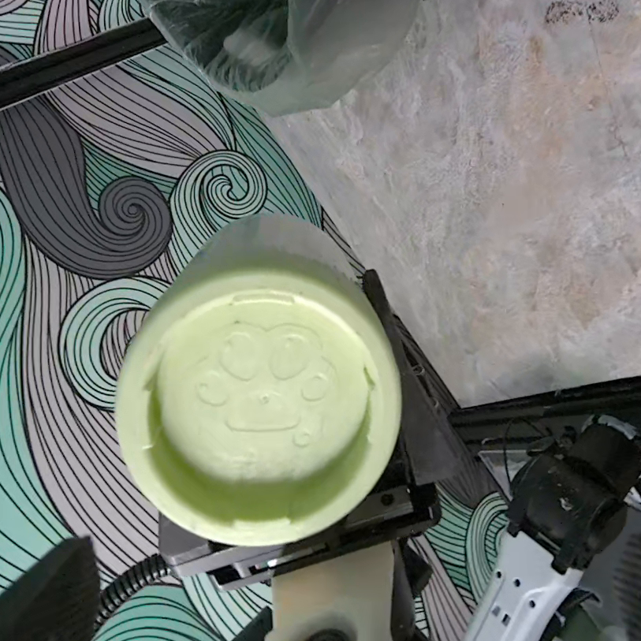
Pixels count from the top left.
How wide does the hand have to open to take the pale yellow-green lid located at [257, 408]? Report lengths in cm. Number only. 7.8
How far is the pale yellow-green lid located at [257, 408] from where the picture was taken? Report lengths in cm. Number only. 15.2
